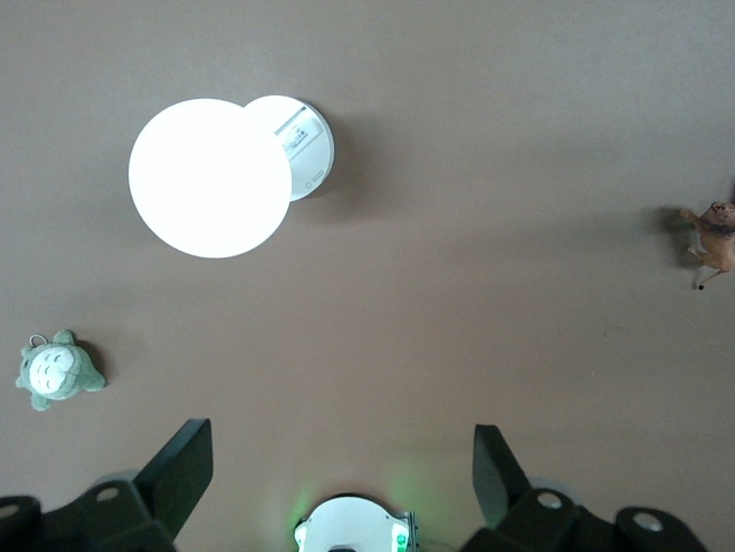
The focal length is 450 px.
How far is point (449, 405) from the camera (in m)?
0.649
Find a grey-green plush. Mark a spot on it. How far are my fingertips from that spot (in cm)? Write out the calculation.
Where the fingertips would meet: at (343, 449), depth ≈ 16.4 cm
Grey-green plush: at (57, 370), depth ≈ 59.1 cm
Forward = object depth - fingertip depth = 59.1 - 16.4 = 42.7 cm
Right of the fingertips ≈ -40.9 cm
Down from the fingertips ≈ 5.8 cm
Total distance = √(forward² + right² + down²) = √(42.7² + (-40.9)² + 5.8²) = 59.4 cm
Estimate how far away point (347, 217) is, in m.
0.561
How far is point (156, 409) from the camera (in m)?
0.675
